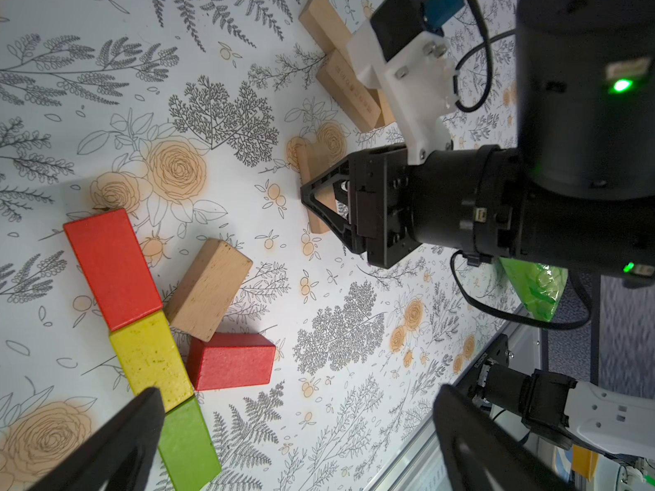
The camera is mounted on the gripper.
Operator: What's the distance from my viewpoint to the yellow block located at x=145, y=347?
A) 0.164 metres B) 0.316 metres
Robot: A)
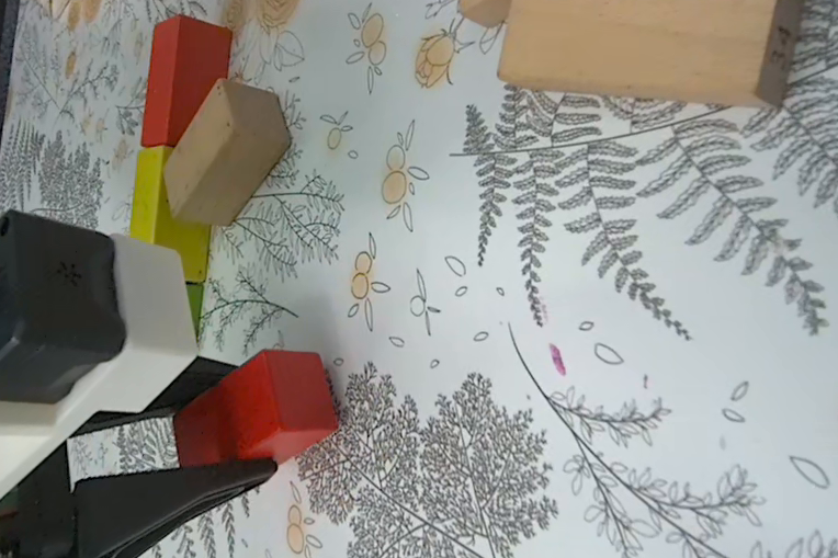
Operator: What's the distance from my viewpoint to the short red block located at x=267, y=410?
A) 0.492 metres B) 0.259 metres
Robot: B)
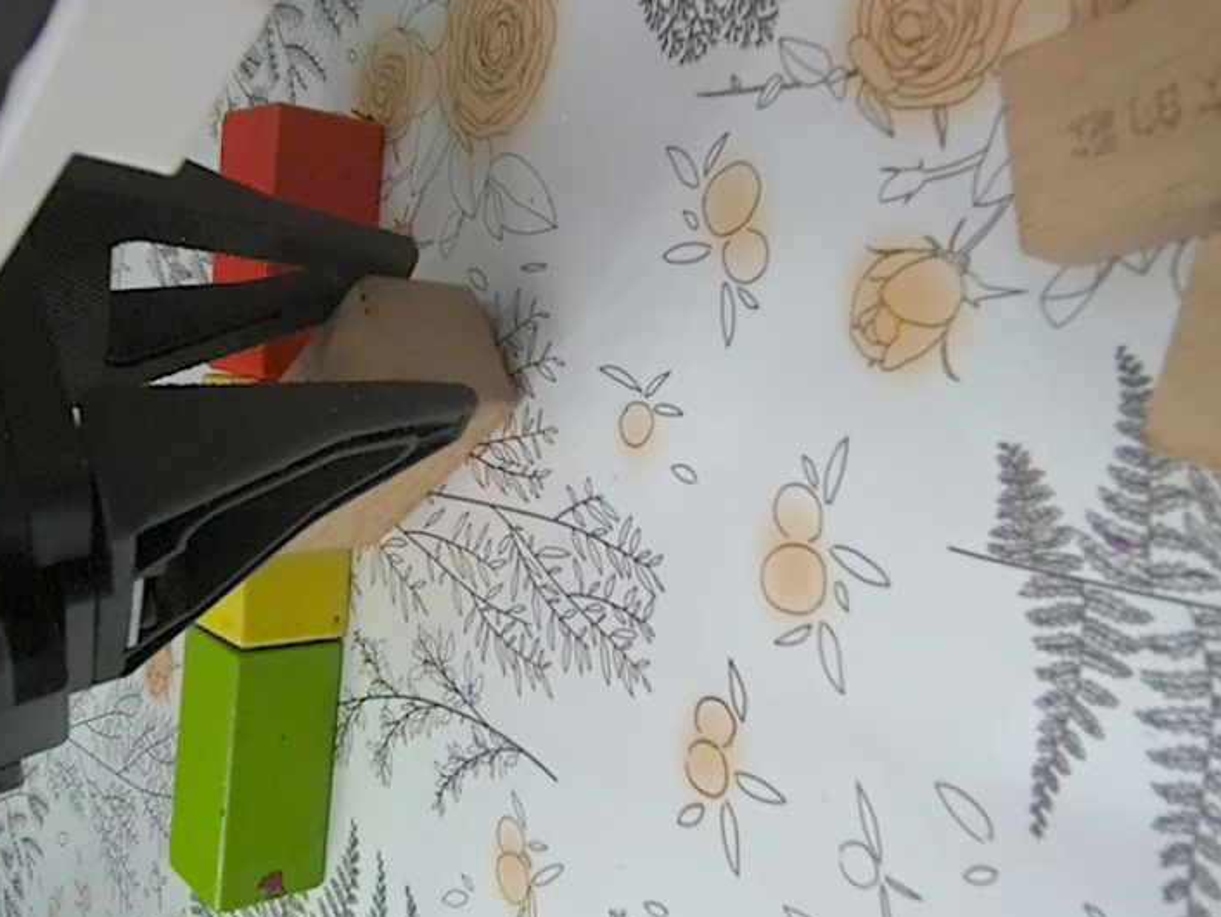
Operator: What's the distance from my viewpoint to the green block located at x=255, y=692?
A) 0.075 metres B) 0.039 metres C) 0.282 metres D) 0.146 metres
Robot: C)
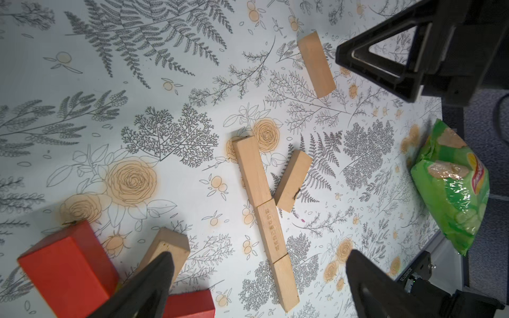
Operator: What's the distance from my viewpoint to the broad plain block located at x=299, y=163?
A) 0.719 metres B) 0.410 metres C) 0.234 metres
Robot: C)
